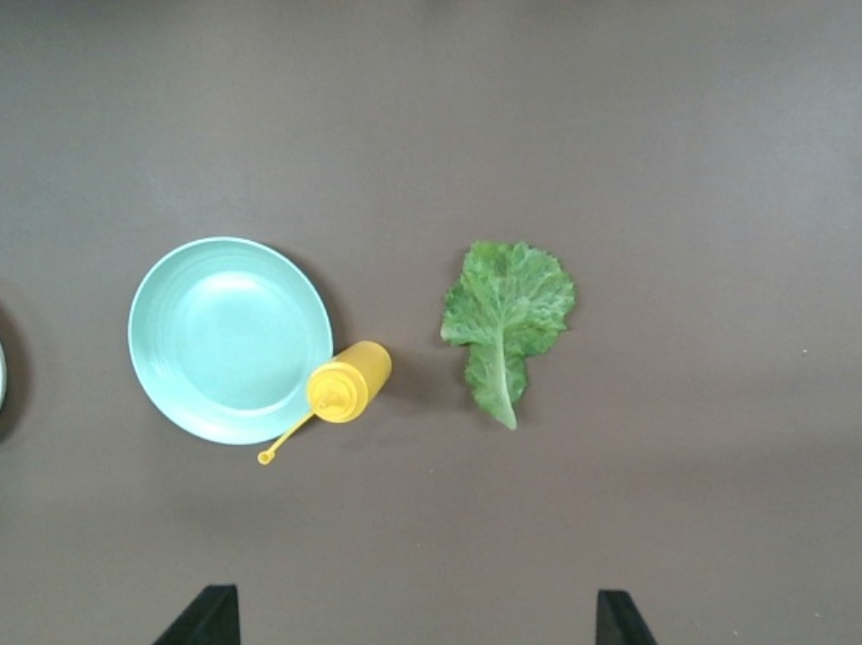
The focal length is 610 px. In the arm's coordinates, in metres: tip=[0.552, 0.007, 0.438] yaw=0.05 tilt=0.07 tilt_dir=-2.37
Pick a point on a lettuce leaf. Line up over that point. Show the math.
Lettuce leaf: pixel (510, 300)
Where the gripper would land: (472, 370)
Offset right in the image ≈ 0.037 m
Offset up in the image ≈ 0.066 m
Image right, in the arm's axes = (cos(yaw), sin(yaw)) = (cos(0.05), sin(0.05)) = (0.999, 0.050)
Image up, in the arm's axes = (-sin(yaw), cos(yaw)) = (-0.050, 0.999)
Move = offset right × image right + offset up × image up = 0.037 × (0.999, 0.050) + 0.066 × (-0.050, 0.999) = (0.034, 0.068) m
New position = tip + move = (0.552, 0.007) + (0.034, 0.068) = (0.586, 0.075) m
Length of the move = √(0.034² + 0.068²) = 0.076 m
Lined up before the move (within 0.02 m)? 0.076 ≥ 0.02, so no
